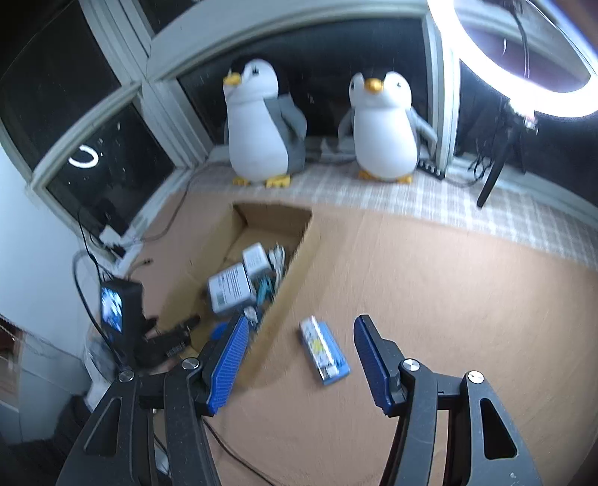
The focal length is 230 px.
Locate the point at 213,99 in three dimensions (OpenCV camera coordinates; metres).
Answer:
(-0.245, -0.454, 0.505)

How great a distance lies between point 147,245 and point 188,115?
41.3cm

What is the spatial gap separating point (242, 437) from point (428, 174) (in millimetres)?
553

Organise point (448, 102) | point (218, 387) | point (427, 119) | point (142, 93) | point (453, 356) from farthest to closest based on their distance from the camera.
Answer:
1. point (142, 93)
2. point (427, 119)
3. point (448, 102)
4. point (453, 356)
5. point (218, 387)

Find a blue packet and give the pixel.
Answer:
[323, 350]

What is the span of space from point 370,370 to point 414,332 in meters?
0.215

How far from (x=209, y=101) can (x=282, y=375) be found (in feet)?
2.285

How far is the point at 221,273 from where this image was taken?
0.353m

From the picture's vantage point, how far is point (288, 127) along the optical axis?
411 millimetres

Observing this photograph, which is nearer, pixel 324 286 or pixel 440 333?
pixel 440 333

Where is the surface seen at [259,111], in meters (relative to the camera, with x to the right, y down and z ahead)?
(-0.078, -0.283, 0.371)

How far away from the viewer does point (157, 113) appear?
49.1 cm

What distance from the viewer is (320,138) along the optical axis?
0.511 meters

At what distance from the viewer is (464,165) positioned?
1.204ft

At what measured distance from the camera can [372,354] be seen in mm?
83

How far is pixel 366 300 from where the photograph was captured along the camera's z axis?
0.980ft

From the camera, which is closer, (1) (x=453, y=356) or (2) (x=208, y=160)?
(1) (x=453, y=356)

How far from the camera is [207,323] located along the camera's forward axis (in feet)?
1.109

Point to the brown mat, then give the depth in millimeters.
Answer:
(411, 299), 280 millimeters
